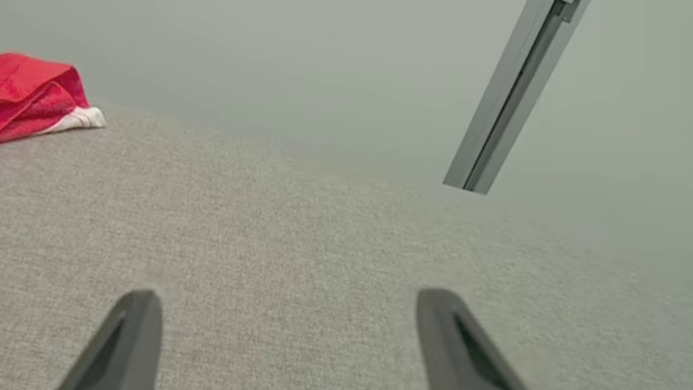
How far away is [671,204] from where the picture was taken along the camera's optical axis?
0.839 metres

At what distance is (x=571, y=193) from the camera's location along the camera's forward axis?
0.825 meters

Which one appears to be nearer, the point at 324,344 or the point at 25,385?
the point at 25,385

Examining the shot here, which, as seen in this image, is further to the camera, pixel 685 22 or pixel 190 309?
pixel 685 22

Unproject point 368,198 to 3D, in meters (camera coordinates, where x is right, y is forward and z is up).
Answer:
(0.013, 0.407, -0.003)

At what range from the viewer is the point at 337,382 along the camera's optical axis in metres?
0.249

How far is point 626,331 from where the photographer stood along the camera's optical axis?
14.03 inches

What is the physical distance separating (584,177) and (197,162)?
57.3 cm

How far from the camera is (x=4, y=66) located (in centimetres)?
34.3

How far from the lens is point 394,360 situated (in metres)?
0.271

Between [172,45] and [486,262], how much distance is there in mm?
455

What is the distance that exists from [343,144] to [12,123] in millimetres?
453

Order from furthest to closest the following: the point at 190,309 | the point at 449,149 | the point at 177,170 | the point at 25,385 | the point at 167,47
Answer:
1. the point at 449,149
2. the point at 167,47
3. the point at 177,170
4. the point at 190,309
5. the point at 25,385

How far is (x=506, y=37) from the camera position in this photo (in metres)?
0.720

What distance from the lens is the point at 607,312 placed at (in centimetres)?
36.8

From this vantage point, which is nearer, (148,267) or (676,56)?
(148,267)

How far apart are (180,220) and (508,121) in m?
0.544

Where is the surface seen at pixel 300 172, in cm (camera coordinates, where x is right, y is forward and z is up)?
(-3.0, 42.0, 1.4)

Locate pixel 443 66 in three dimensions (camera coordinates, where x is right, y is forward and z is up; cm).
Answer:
(10.4, 72.8, 14.0)

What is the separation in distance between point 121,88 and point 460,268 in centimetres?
48.9

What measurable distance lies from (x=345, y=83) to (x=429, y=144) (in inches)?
4.90

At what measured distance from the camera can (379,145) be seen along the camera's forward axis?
2.508 feet

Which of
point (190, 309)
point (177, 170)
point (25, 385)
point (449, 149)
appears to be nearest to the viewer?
point (25, 385)
